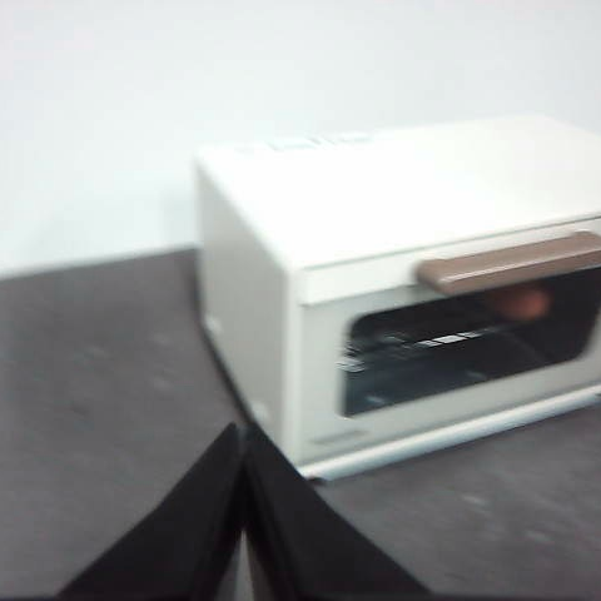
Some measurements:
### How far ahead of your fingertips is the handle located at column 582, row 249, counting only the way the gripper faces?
Only counting the approach direction, the handle is forward of the fingertip plane by 9.2 in.

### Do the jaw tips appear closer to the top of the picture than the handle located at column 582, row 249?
No.

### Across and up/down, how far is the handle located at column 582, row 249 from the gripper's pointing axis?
In the gripper frame, pointing the fingers straight at the handle located at column 582, row 249 calls for a shift of 8.1 in to the right and 0.9 in down.

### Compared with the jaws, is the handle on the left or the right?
The side of the gripper that the handle is on is the right.

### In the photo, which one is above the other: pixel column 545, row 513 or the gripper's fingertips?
In the photo, the gripper's fingertips are above pixel column 545, row 513.

